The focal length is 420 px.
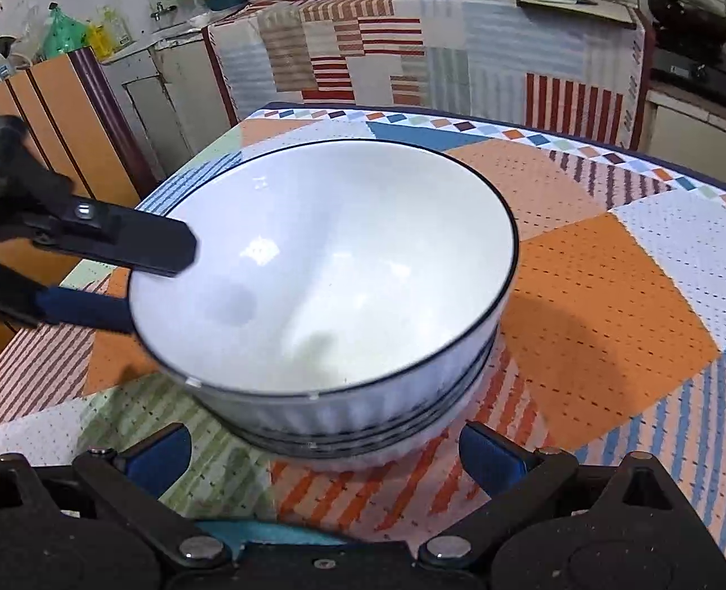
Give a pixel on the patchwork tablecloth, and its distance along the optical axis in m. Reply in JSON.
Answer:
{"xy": [611, 308], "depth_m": 0.199}

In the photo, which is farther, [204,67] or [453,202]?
[204,67]

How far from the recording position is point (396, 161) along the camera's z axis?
0.466 feet

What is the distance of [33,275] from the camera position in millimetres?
419

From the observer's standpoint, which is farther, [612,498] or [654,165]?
[654,165]

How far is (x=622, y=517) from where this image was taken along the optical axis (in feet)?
0.18

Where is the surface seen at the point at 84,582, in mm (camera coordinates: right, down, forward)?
(-37, 38, 37)

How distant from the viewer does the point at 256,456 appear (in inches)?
6.95

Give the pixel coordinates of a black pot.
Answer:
(689,16)

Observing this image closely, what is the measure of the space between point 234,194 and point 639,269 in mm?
225

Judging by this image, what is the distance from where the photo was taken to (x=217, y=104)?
4.726 ft

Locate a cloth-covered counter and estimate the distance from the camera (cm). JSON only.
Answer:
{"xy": [414, 44], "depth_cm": 95.5}

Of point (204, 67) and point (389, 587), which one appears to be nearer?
point (389, 587)

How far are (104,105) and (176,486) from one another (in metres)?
0.49

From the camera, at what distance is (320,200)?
0.504 ft

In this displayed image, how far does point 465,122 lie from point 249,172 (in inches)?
10.84

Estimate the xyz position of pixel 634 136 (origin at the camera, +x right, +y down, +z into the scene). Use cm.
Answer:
(67.2, -40.1, 82.1)

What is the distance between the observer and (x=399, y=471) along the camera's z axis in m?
0.16

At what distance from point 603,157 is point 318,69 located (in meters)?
1.07

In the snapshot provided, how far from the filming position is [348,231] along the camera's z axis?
157mm
